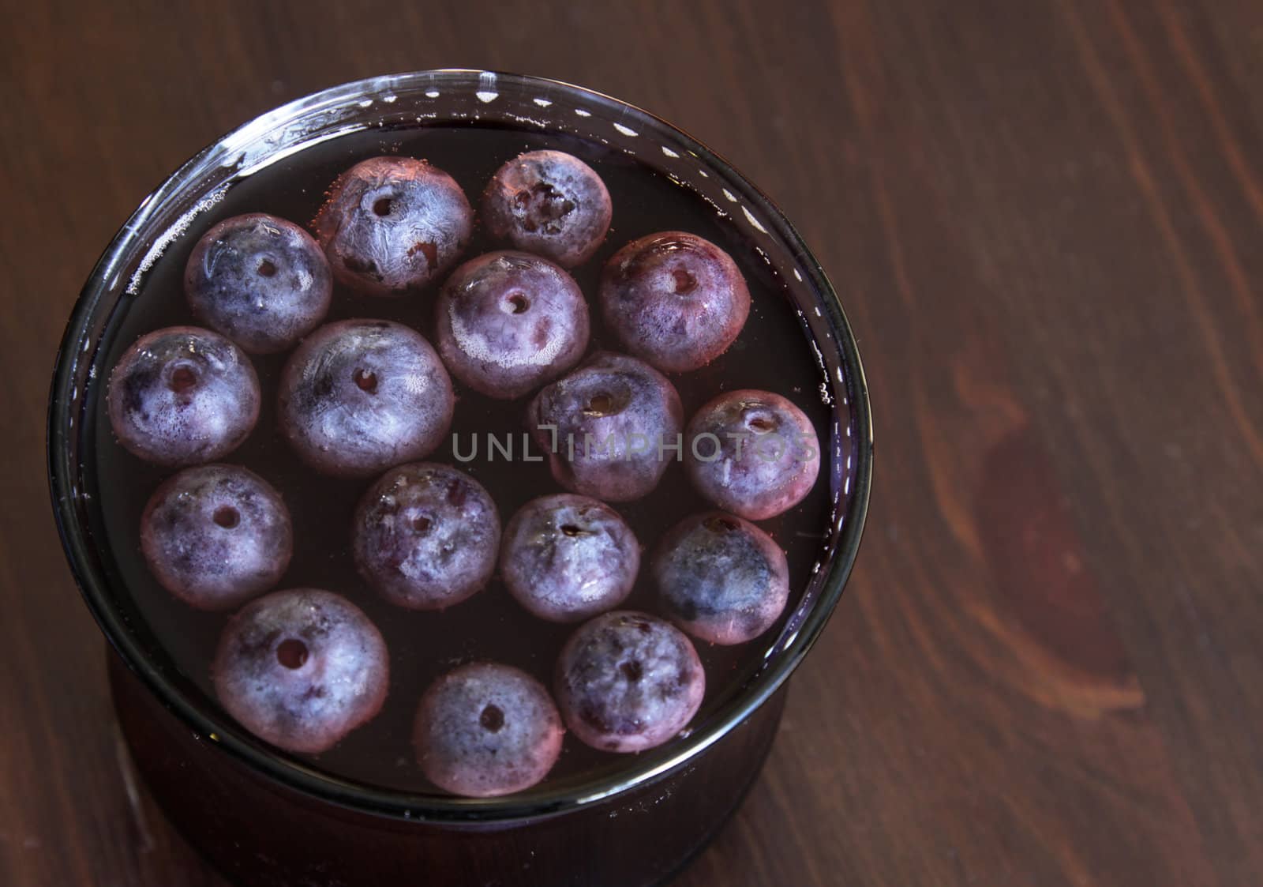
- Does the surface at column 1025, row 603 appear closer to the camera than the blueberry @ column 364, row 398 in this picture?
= No.
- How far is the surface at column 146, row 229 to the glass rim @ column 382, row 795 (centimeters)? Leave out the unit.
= 6.2
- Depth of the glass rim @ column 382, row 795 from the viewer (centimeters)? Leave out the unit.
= 16.6
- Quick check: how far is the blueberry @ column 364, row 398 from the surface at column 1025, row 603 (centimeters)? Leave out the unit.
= 10.0
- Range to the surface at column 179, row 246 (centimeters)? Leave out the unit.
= 19.2
